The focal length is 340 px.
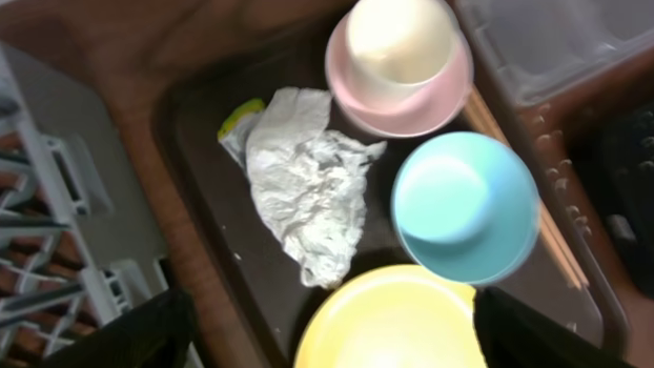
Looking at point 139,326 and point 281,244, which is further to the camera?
point 281,244

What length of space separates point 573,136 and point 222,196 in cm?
34.3

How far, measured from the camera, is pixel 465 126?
0.321m

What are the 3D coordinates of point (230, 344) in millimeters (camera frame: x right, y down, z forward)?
(-80, 133, 281)

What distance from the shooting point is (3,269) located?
270 millimetres

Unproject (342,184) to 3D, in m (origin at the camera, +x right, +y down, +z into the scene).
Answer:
(0.013, 0.000, 0.291)

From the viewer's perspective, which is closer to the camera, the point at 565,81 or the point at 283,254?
the point at 283,254

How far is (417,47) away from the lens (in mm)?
246

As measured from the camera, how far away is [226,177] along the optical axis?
0.984ft

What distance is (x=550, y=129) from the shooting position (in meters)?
0.333

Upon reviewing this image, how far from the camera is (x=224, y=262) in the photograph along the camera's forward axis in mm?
290

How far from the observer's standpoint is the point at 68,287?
272 millimetres

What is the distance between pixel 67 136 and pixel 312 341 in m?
0.232

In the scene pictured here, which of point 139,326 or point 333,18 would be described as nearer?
point 139,326

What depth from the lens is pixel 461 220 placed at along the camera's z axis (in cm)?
31.0

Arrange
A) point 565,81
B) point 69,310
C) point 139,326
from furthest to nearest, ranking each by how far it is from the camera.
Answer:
point 565,81 → point 69,310 → point 139,326

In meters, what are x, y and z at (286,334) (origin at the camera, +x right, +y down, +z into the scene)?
(-0.034, 0.127, 0.286)

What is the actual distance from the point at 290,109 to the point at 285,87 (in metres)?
0.034

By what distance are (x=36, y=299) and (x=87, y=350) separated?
281 mm

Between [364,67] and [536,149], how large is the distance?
209mm

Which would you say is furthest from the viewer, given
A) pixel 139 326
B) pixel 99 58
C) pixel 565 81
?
pixel 565 81

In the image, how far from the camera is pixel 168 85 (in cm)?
30.7

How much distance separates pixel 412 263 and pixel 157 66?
28.9cm
